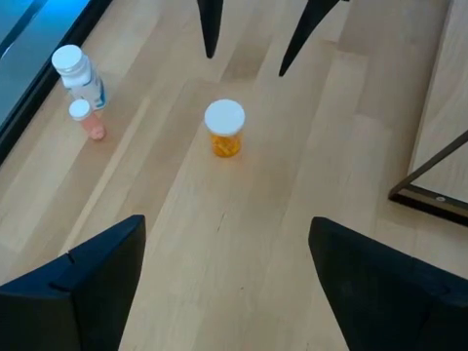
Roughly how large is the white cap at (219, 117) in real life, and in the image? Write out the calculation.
True size ~ 4.4 cm
Edges: (205, 117), (245, 117)
Apparent size = 245 - 205 = 40 px
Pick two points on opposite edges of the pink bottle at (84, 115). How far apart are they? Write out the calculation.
True size ~ 6.4 cm
Edges: (73, 101), (102, 139)
Apparent size = sqrt((102 - 73)**2 + (139 - 101)**2) = 48 px
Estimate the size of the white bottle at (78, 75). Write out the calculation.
True size ~ 8.8 cm
Edges: (62, 47), (97, 108)
Apparent size = sqrt((97 - 62)**2 + (108 - 47)**2) = 70 px
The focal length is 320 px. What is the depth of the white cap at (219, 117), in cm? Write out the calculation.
Depth = focal length * true size / apparent size = 320 * 4.4 / 40 = 35.2 cm
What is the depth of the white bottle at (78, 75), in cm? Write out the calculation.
Depth = focal length * true size / apparent size = 320 * 8.8 / 70 = 40.2 cm
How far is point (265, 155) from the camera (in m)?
0.40
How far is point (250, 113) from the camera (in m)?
0.43
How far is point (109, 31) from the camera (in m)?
0.52
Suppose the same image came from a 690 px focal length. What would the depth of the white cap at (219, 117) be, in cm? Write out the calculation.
Depth = focal length * true size / apparent size = 690 * 4.4 / 40 = 75.9 cm
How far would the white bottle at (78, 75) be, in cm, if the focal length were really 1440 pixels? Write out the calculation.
Depth = focal length * true size / apparent size = 1440 * 8.8 / 70 = 181.0 cm
